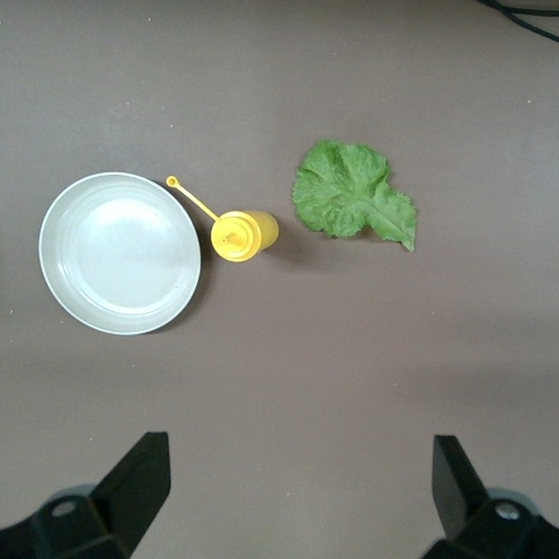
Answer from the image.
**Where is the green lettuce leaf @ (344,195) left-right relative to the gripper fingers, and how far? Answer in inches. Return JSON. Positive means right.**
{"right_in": 1}

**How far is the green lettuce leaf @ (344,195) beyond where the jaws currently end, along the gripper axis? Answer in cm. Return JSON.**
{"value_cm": 40}

